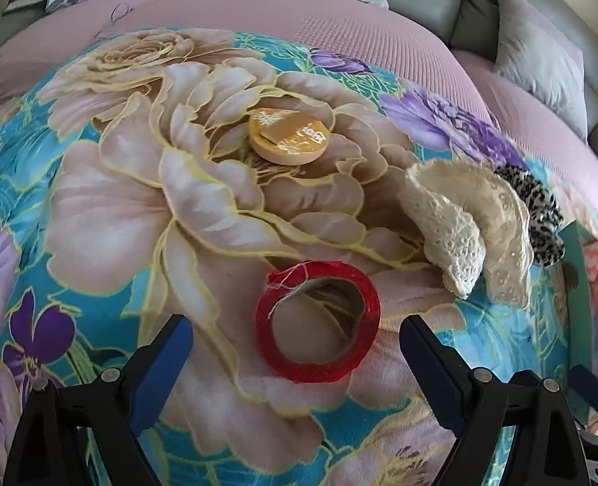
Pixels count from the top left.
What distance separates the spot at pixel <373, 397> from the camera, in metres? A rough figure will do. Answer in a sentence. Measured from the camera, the spot at pixel <373, 397> is 0.11 m away.
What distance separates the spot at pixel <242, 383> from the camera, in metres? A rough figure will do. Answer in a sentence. Measured from the camera, the spot at pixel <242, 383> is 0.11 m away.
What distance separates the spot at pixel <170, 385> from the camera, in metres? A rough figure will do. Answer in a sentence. Measured from the camera, the spot at pixel <170, 385> is 0.08 m away.
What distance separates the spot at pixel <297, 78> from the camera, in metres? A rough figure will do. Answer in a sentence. Measured from the camera, the spot at pixel <297, 78> is 0.21 m away.
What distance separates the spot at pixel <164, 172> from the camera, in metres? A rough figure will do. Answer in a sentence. Measured from the camera, the spot at pixel <164, 172> is 0.14 m away.
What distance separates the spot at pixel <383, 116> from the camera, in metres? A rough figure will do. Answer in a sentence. Measured from the camera, the spot at pixel <383, 116> is 0.21 m away.
